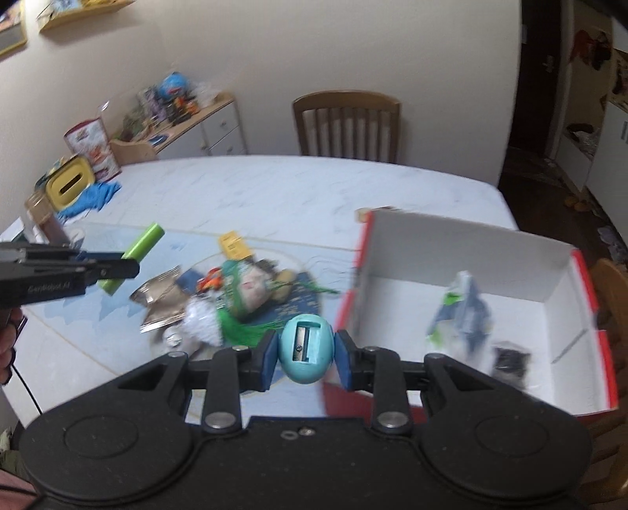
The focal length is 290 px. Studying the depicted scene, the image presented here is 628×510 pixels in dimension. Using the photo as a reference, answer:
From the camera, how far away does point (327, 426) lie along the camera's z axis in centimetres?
5.6

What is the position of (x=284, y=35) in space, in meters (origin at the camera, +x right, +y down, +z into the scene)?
(-0.098, -0.994, 0.955)

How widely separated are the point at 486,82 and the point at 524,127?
6.239ft

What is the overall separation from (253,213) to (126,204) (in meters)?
0.40

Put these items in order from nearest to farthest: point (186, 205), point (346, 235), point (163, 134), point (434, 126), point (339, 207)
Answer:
point (346, 235) < point (339, 207) < point (186, 205) < point (163, 134) < point (434, 126)

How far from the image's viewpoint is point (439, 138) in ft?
3.71

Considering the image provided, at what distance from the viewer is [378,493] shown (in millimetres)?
37

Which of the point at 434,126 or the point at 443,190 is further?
the point at 434,126

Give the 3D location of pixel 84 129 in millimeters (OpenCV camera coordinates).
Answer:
(-723, -451, 664)

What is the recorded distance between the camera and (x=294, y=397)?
295mm

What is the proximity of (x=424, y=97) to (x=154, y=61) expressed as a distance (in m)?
1.28

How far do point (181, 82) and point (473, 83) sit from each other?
1.32 meters

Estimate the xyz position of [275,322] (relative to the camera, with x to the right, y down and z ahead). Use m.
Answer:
(-0.040, 0.069, 0.365)

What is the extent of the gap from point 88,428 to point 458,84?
136.4 centimetres

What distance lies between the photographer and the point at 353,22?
85.7cm

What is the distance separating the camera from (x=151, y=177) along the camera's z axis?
742 millimetres

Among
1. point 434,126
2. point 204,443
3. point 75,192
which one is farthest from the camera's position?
point 434,126

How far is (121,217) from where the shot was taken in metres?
0.61

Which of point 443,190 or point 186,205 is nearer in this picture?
point 443,190

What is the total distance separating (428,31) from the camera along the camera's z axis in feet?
2.60

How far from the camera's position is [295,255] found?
1.464 ft

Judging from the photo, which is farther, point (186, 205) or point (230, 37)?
point (230, 37)

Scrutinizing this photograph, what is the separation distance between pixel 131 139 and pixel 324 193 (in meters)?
0.90
